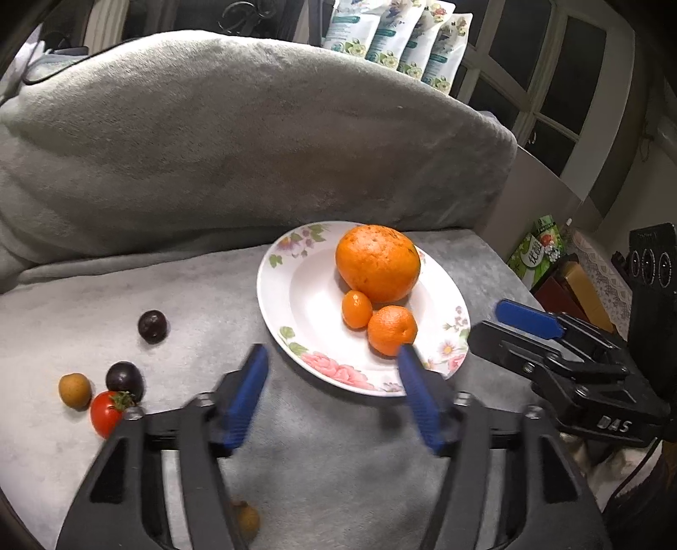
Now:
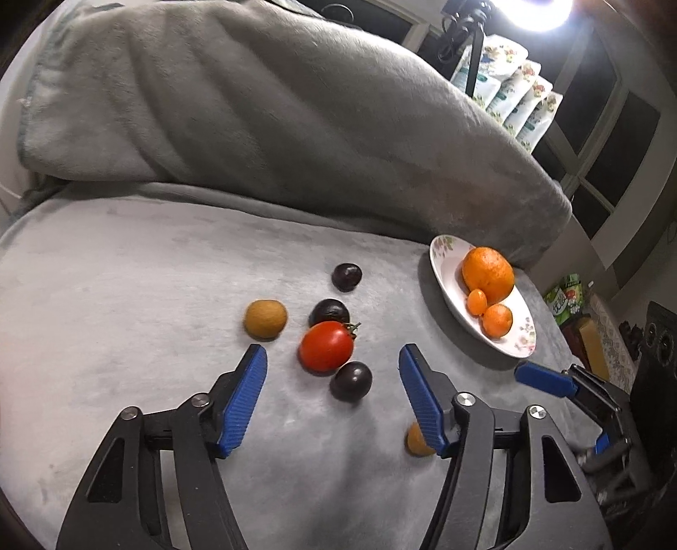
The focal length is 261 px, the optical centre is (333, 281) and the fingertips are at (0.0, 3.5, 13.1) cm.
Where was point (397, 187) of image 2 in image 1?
[199, 194]
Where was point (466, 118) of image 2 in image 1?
[260, 67]
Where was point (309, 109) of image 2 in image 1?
[75, 163]
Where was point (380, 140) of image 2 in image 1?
[146, 156]
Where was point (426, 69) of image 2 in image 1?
[186, 40]
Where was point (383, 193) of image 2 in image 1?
[191, 207]
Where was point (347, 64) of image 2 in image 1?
[81, 102]
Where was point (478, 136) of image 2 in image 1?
[295, 82]
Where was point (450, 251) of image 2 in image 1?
[319, 243]
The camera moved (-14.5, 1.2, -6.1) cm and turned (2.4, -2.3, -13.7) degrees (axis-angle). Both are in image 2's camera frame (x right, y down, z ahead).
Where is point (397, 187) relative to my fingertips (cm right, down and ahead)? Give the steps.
Match in image 1: (199, 194)
Lens distortion: too large to triangulate
Estimated depth ≈ 24.8 cm
Right of the camera ≈ 6.5 cm
Down from the camera ≈ -9.6 cm
Offset = (right, down, depth) - fingertips = (6.5, -9.6, 24.8) - (0.0, 3.5, 13.1) = (6.5, -13.1, 11.7) cm
Between the fingers? no
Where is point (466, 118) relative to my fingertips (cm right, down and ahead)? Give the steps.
Match in image 1: (260, 67)
Lens distortion: too large to triangulate
Estimated depth ≈ 20.1 cm
Right of the camera ≈ 13.5 cm
Down from the camera ≈ -16.5 cm
Offset = (right, down, depth) - fingertips = (13.5, -16.5, 20.1) - (0.0, 3.5, 13.1) = (13.5, -20.0, 7.0) cm
Between the fingers? no
